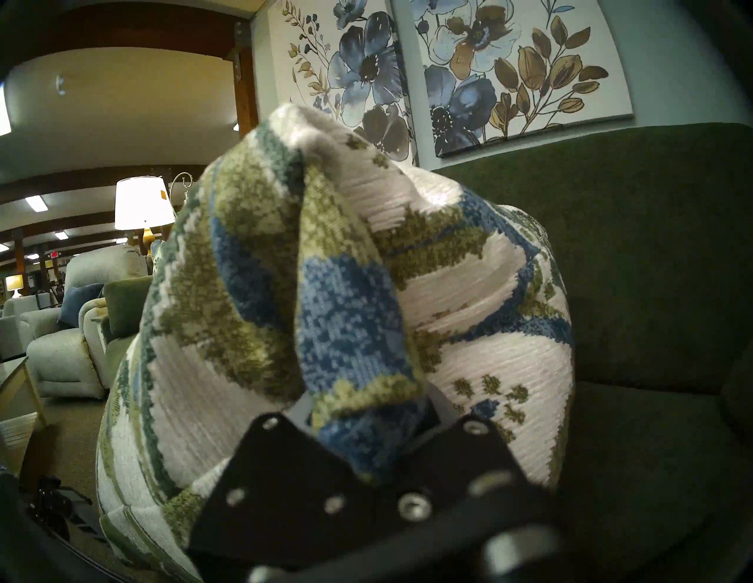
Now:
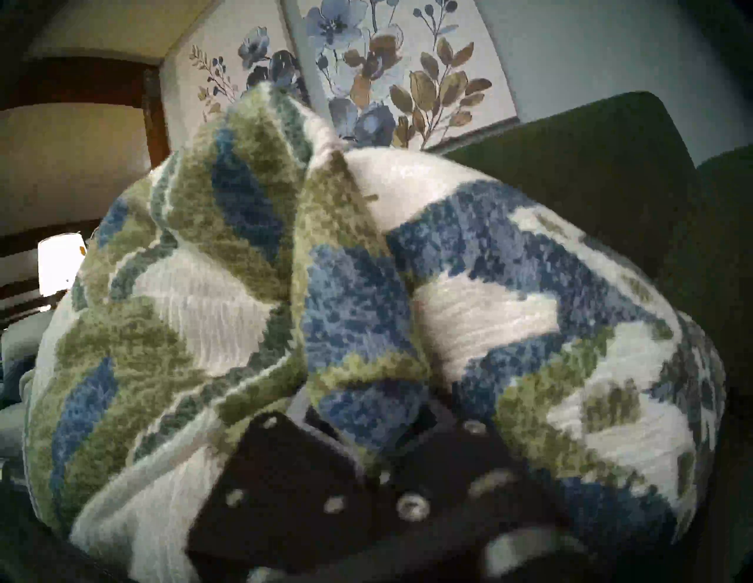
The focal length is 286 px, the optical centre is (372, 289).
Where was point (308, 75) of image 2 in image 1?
[406, 39]
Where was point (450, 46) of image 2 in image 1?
[565, 27]
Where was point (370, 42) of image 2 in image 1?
[477, 10]
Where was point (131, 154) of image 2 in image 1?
[218, 103]
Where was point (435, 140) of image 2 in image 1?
[540, 124]
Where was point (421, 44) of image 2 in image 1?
[533, 19]
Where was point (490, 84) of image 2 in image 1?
[606, 73]
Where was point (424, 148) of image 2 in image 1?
[522, 133]
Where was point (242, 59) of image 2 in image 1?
[337, 17]
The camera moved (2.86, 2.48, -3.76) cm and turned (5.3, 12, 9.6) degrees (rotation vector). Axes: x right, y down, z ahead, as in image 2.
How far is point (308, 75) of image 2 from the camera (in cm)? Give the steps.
Same point in image 1: (406, 39)
Lens distortion: too large to triangulate
Estimated depth ≈ 106.3 cm
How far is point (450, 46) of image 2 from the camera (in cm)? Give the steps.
Same point in image 1: (565, 27)
Lens distortion: too large to triangulate
Estimated depth ≈ 79.0 cm
